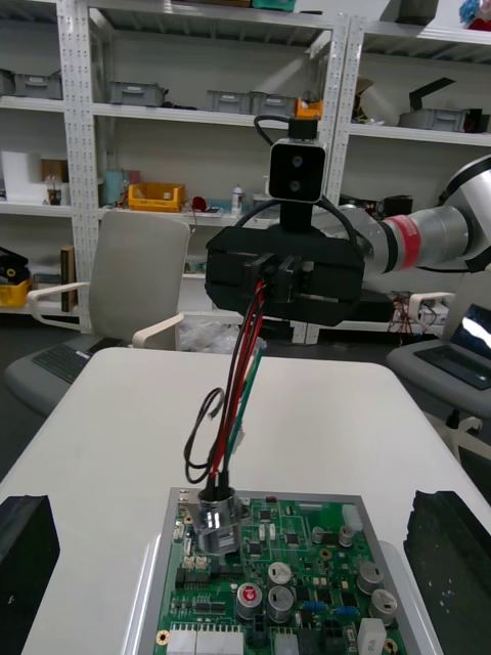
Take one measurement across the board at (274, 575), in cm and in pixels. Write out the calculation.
Real span ~ 15.6 cm
Edge pixels: (166, 575), (356, 575)
Span in pixels = 356 - 166 = 190 px
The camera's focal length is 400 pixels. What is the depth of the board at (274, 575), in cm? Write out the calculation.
Distance = focal length * real span / span in pixels = 400 * 15.6 / 190 = 32.8 cm
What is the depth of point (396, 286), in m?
3.140
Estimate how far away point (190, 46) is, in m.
2.557
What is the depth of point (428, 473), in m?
0.660
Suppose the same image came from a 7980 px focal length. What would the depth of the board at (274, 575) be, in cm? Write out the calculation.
Distance = focal length * real span / span in pixels = 7980 * 15.6 / 190 = 655.2 cm
